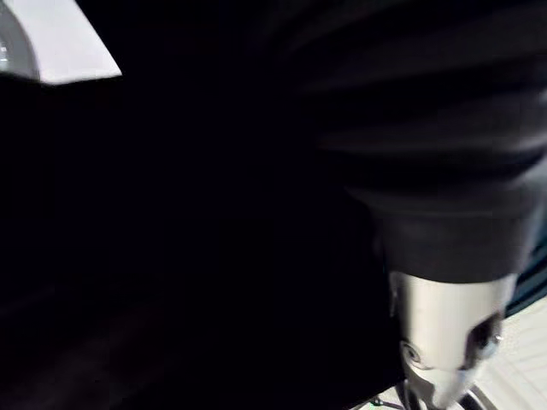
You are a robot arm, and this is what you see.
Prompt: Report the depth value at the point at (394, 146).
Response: 7.0 centimetres.

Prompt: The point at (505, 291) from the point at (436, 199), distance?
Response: 4.5 centimetres.

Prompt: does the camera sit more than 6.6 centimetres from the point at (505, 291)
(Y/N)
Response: Y.

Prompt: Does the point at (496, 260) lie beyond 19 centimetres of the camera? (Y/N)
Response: N.

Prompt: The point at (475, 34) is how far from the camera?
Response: 6.9 centimetres.

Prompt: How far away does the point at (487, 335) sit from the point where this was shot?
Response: 10.3 centimetres.

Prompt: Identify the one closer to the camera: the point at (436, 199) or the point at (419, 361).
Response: The point at (436, 199).

